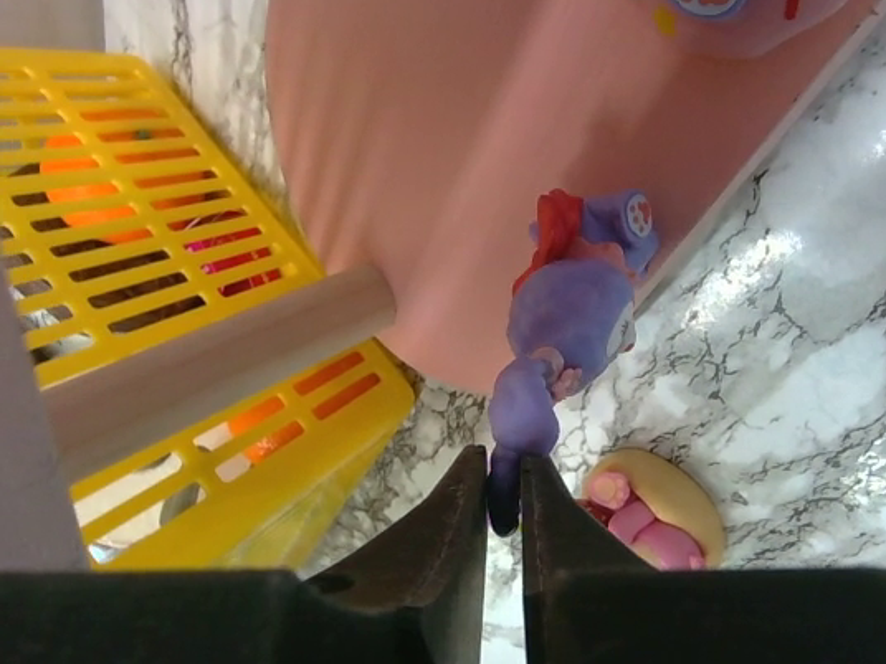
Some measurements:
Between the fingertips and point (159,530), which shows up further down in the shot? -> point (159,530)
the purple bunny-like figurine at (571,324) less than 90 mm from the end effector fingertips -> yep
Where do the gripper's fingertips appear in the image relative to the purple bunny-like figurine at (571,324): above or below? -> below
